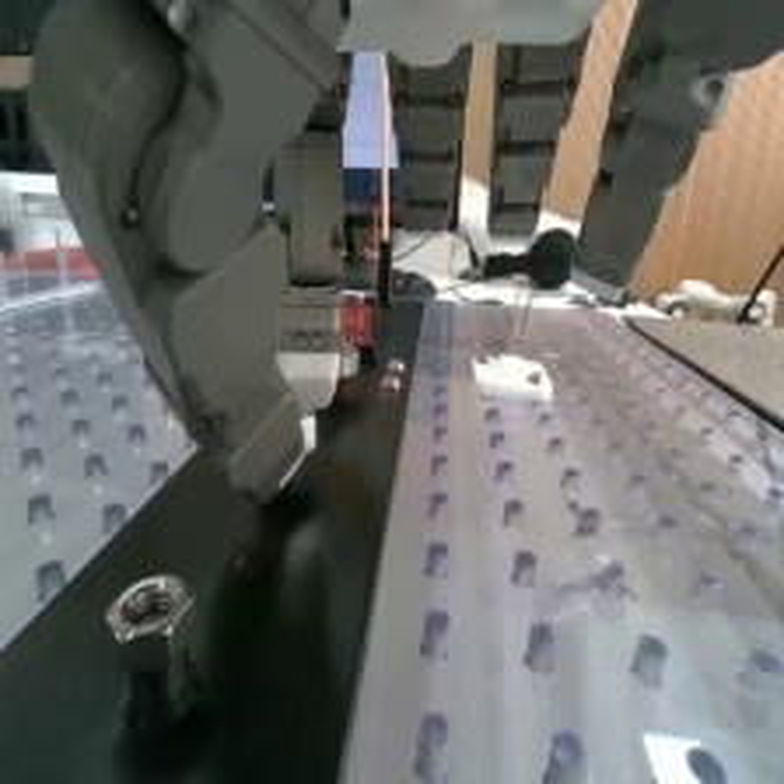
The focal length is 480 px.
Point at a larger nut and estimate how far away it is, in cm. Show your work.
Position in the image: (152, 621)
Endpoints: (140, 581), (170, 660)
Apparent span = √((170 - 140)² + (660 - 581)²) = 85 px
True span ≈ 1.4 cm
Distance = focal length · true span / apparent span = 480 · 1.4 / 85 = 7.9 cm
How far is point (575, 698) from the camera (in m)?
0.098
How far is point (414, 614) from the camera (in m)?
0.116
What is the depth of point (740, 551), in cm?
14.3
